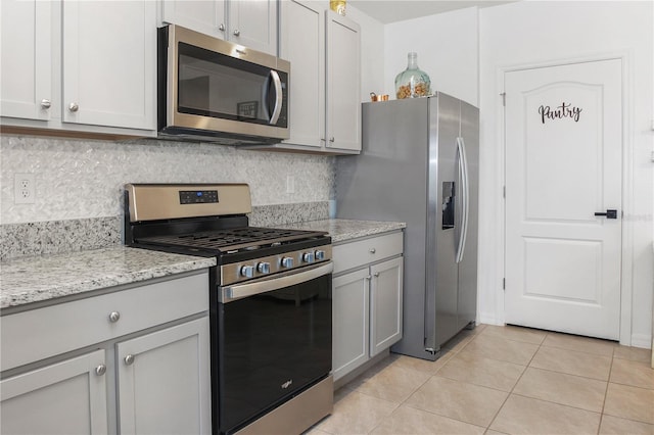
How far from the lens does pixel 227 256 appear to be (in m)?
1.81

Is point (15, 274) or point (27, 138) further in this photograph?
point (27, 138)

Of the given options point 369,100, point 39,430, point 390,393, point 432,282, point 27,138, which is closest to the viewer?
point 39,430

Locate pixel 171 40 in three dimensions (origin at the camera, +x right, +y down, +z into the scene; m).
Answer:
(-0.60, -0.69, 1.92)

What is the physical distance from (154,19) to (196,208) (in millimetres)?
861

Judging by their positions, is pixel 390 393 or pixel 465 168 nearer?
pixel 390 393

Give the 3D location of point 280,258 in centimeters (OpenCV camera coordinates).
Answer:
(-19, 17, 206)

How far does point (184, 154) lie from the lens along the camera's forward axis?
248 centimetres

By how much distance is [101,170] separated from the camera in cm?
210

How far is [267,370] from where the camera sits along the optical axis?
200 centimetres

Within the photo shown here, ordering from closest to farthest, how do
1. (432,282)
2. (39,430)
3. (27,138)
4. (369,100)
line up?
(39,430)
(27,138)
(432,282)
(369,100)

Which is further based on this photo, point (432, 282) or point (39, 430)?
point (432, 282)

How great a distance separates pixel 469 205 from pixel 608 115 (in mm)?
1145

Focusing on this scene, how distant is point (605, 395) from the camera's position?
269cm

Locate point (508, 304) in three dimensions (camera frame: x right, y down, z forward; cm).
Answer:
(145, 70, 397)

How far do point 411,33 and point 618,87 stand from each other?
164 centimetres

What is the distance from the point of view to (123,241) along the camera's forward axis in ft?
7.04

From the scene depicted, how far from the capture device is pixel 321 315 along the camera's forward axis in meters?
2.33

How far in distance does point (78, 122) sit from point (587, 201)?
3358 mm

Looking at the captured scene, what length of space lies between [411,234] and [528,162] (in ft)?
4.13

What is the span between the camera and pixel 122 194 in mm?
2174

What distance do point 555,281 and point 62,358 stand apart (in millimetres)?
3457

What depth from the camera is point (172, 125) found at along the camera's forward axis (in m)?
1.95
